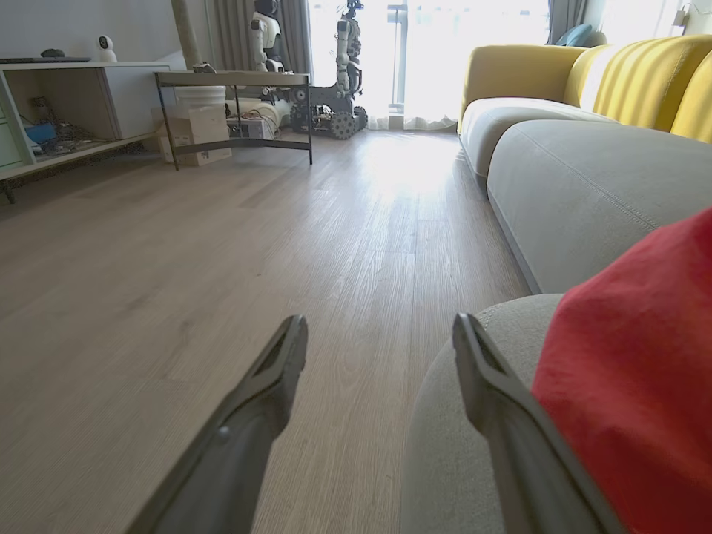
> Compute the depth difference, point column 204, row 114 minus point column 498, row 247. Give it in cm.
92 cm
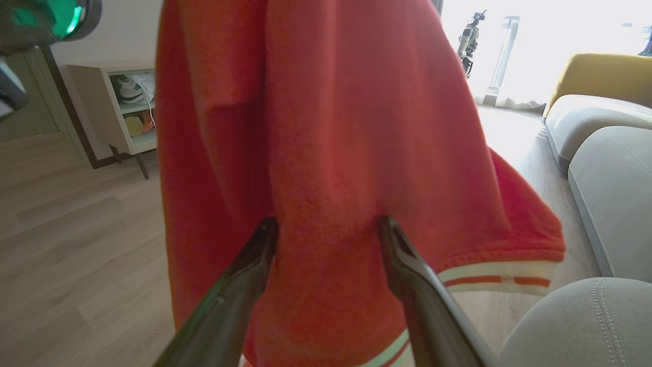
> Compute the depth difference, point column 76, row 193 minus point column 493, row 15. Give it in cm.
-187 cm
